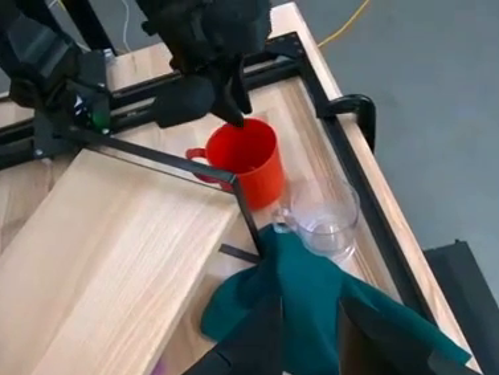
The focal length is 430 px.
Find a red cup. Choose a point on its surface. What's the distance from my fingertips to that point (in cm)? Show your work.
Where the fingertips would meet: at (313, 312), depth ~ 10.9 cm
Red cup: at (242, 150), depth ~ 55.3 cm
Ahead = object depth - fingertip depth = 55.3 - 10.9 = 44.4 cm
Right of the fingertips ~ -4.8 cm
Down from the fingertips ~ -13.2 cm
Distance = sqrt(ahead**2 + right**2 + down**2) = sqrt(44.4**2 + (-4.8)**2 + (-13.2)**2) = 46.6 cm
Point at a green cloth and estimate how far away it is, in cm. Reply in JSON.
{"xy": [298, 276], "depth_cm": 47.8}
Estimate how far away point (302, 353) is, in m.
0.45
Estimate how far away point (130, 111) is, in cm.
68.1
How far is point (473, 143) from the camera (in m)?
1.63
